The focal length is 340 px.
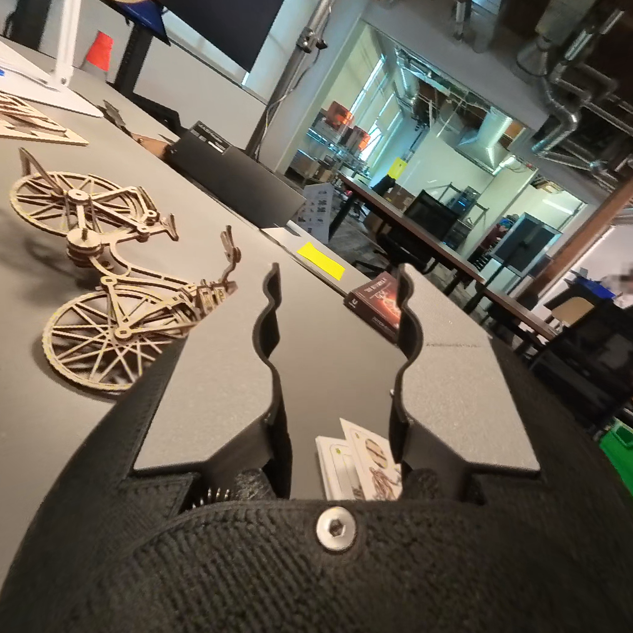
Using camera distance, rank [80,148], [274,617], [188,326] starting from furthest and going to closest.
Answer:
[80,148], [188,326], [274,617]

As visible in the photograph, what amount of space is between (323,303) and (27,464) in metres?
0.305

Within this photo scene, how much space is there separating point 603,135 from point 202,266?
5.827 metres

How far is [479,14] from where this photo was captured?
10.940 ft

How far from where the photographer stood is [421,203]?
3067 mm

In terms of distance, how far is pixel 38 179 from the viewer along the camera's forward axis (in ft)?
0.773

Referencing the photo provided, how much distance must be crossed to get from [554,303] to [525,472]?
272.7 cm

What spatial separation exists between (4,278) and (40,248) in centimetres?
4.0

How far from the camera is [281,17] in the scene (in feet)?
12.791

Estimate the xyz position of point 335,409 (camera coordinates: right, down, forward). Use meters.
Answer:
(0.016, 0.070, 0.261)

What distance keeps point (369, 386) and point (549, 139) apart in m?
5.582

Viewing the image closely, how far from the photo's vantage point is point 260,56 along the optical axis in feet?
13.319

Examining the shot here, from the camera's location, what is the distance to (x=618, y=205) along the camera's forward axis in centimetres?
387.2

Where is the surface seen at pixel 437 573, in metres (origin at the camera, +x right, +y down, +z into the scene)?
(0.017, 0.035, 0.047)

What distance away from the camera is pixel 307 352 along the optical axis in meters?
0.304

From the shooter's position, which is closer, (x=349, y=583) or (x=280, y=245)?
(x=349, y=583)

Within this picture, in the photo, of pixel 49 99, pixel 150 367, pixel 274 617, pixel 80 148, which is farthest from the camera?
pixel 49 99

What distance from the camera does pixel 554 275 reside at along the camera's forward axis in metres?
4.265

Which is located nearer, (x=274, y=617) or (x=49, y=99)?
(x=274, y=617)

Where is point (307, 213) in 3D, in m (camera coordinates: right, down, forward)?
(-0.056, -0.778, 2.478)

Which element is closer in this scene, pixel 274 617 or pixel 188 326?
pixel 274 617

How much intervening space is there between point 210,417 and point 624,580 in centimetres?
7.4

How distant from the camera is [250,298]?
111 mm
